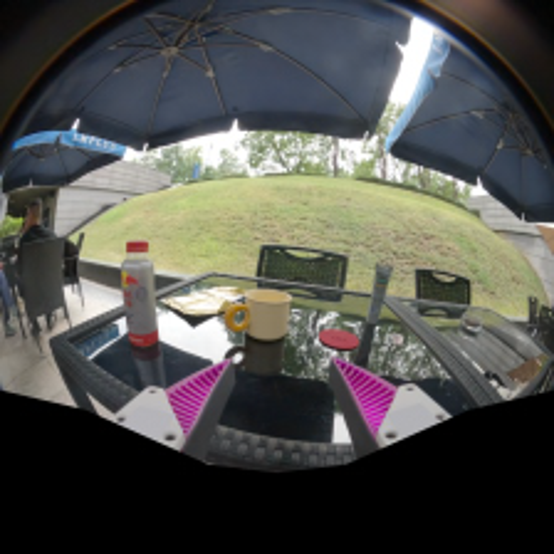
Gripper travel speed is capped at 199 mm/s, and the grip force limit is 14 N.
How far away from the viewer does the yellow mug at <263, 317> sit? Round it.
0.4 meters
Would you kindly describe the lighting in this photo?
Natural daylight with a bright sky.
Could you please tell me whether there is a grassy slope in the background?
Yes, there is.
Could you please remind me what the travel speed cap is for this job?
199 mm/s
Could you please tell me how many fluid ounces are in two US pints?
Two US pints equal 32 US fluid ounces.
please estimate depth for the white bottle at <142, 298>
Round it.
0.3 meters
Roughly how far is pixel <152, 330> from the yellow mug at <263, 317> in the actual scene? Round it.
0.2 meters
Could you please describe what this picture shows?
A wide-angle view of an outdoor patio shows a gripper with pink ridged fingers facing a dark glass-topped table holding a mug, a bottle and a red disc, with umbrellas overhead and a grassy slope behind.
